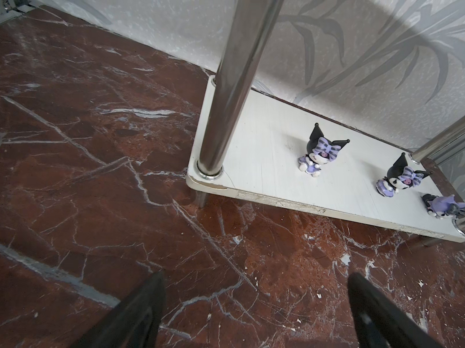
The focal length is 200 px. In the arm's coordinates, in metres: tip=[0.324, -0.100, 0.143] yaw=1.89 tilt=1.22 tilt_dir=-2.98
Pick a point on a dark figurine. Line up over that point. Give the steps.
Dark figurine: at (322, 150)
Going straight down, the gripper lands at: (200, 322)
Offset right in the picture ≈ 0.095 m
Offset up in the picture ≈ 0.152 m
Picture right, in the arm's axes = (cos(yaw), sin(yaw)) = (cos(1.89), sin(1.89)) = (-0.314, 0.949)
Picture up, in the arm's axes = (-sin(yaw), cos(yaw)) = (-0.949, -0.314)
Move = offset right · picture right + offset up · picture up = 0.095 · (-0.314, 0.949) + 0.152 · (-0.949, -0.314) = (-0.174, 0.042) m
Target = tip + move = (0.324, -0.100) + (-0.174, 0.042) = (0.150, -0.058) m
Length of the move = √((-0.174)² + 0.042²) = 0.179 m
Lined up to begin with (within 0.02 m)? 0.179 ≥ 0.02, so no
